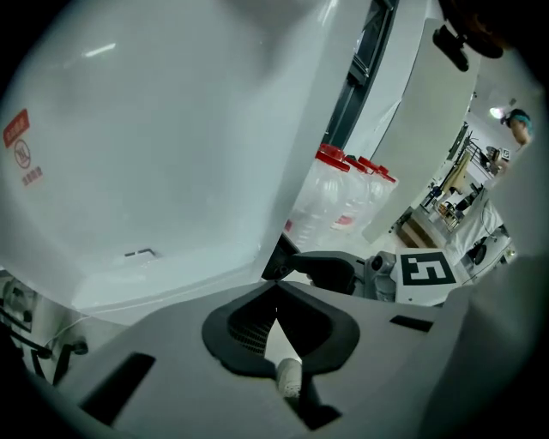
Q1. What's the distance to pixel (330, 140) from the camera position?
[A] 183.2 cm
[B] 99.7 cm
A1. B

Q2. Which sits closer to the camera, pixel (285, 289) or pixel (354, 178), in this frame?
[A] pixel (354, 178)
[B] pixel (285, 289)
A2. B

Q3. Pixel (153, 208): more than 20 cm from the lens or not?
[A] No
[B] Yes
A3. A

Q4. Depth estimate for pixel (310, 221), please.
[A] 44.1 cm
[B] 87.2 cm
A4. A

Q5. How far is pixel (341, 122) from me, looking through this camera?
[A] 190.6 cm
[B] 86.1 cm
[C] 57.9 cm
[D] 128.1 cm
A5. B

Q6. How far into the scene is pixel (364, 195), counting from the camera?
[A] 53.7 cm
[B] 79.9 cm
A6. A

